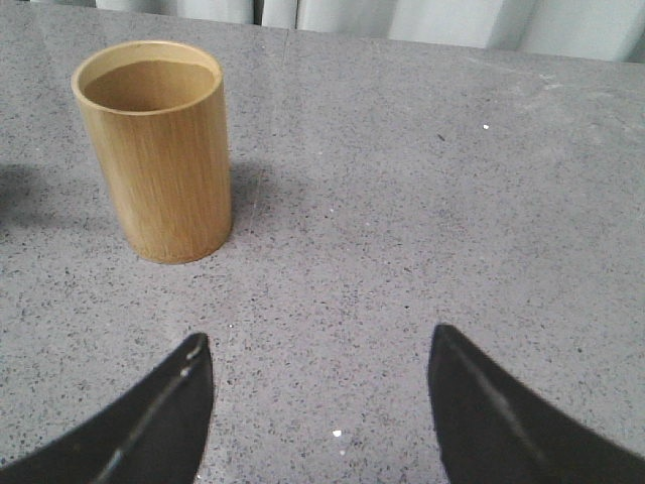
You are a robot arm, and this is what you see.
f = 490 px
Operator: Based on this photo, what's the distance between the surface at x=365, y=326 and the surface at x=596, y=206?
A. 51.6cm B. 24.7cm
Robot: B
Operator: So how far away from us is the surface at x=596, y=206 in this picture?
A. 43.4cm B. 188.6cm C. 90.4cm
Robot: A
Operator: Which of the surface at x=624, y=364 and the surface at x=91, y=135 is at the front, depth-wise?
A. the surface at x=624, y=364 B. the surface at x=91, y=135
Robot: B
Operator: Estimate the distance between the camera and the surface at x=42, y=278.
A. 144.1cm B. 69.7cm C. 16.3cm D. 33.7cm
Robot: D
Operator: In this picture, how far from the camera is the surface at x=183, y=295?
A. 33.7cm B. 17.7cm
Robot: A
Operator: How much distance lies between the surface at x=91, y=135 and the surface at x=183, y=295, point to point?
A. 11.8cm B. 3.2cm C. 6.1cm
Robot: A
